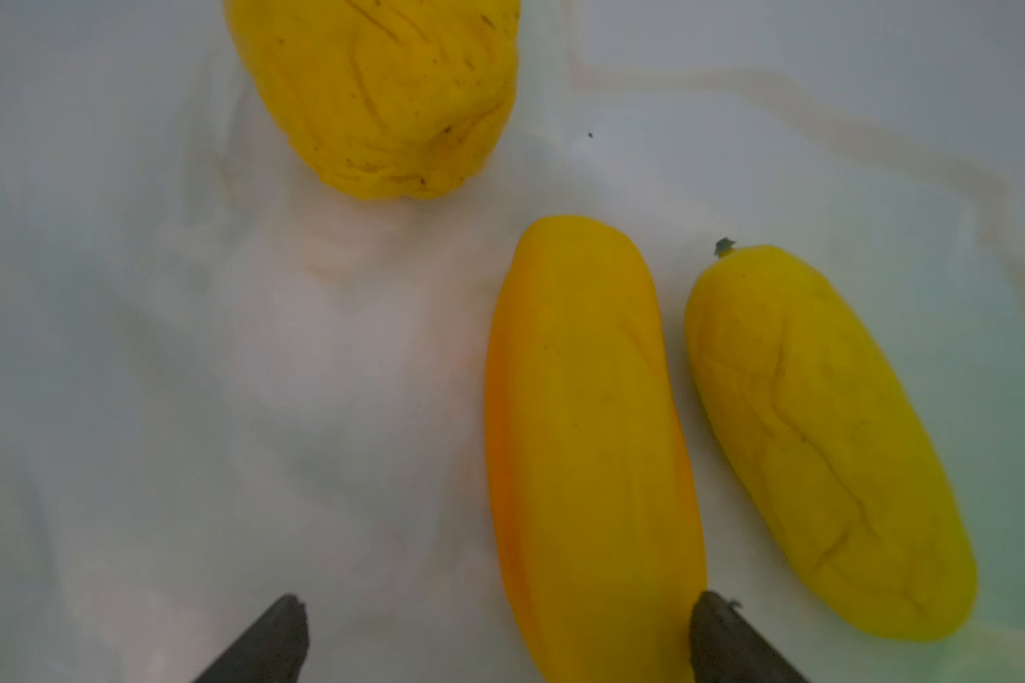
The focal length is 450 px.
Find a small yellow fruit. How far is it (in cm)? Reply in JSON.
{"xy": [376, 51], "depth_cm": 9.6}
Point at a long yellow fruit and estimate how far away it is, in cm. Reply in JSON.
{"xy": [589, 462], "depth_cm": 10.2}
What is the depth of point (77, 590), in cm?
11.6
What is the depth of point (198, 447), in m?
0.128
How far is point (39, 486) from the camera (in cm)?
11.9
